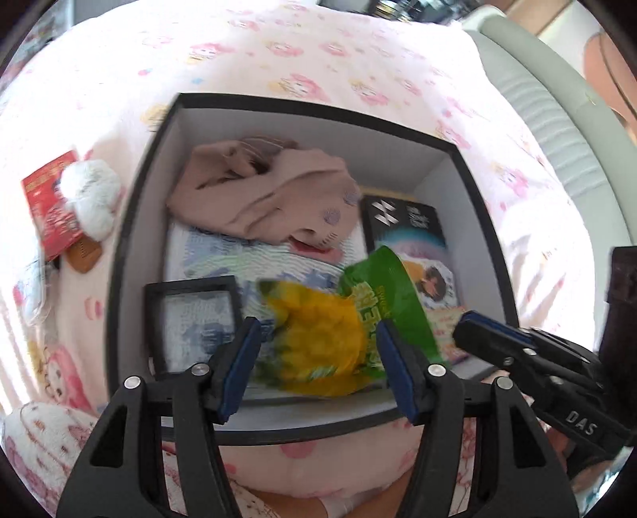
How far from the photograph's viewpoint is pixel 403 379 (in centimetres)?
7.5

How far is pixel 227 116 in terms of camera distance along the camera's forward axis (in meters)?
0.183

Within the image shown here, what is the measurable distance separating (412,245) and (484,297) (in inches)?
3.47

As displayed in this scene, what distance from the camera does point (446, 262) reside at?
0.767ft

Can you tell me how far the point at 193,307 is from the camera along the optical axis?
0.155 meters

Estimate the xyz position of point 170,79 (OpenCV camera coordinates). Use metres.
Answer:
(-0.231, -0.283, 0.253)

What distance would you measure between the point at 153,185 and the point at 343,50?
2.021ft

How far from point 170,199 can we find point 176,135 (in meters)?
0.063

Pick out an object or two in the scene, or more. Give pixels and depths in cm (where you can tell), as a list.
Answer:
- snack bag (331, 339)
- black box (131, 223): 12.8 cm
- bedspread (319, 60): 40.0 cm
- white plush (94, 199)
- black booklet (406, 223): 23.2 cm
- patterned sheet (223, 255): 18.1 cm

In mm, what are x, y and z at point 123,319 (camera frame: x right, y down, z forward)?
(-121, 37, 114)

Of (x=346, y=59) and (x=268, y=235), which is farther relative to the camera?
(x=346, y=59)

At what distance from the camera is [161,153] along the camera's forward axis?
0.510 feet

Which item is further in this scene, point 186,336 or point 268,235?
point 268,235

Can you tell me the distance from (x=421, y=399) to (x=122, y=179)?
31.0 centimetres

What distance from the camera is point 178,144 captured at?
185mm

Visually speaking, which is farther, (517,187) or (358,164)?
(517,187)

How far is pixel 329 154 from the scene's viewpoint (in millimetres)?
240

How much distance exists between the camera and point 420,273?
21.3 centimetres
